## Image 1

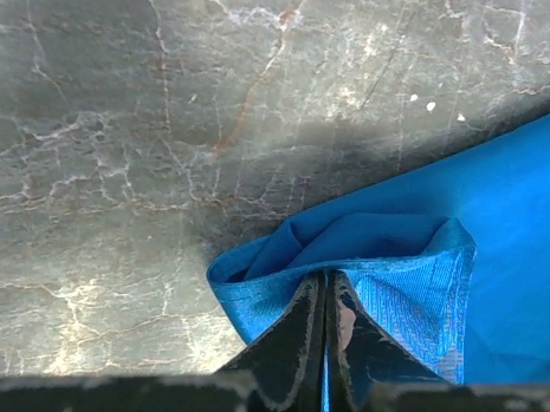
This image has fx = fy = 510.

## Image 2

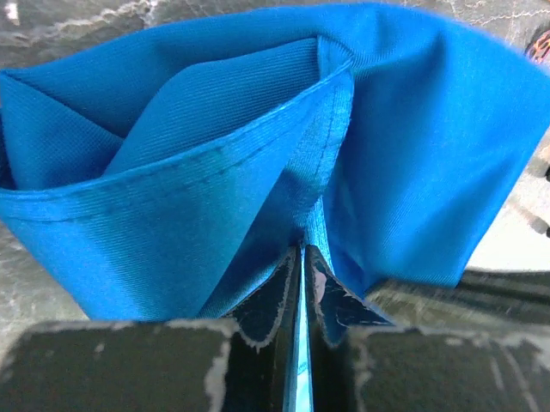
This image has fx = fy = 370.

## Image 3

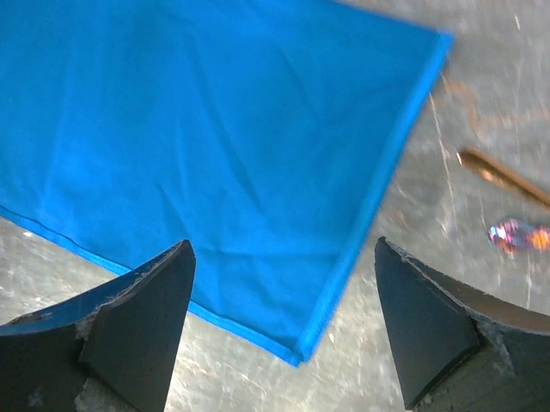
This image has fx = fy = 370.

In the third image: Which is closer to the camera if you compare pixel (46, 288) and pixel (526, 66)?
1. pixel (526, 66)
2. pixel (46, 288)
1. pixel (526, 66)
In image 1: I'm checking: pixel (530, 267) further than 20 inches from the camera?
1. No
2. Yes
1. No
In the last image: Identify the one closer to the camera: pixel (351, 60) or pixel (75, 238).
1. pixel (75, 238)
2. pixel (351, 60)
2. pixel (351, 60)
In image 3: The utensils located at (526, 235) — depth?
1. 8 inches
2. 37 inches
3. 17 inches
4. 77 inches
1. 8 inches
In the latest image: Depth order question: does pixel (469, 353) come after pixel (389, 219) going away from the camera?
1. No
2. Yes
1. No
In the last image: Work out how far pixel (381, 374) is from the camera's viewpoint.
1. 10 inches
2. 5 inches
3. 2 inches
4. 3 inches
1. 10 inches
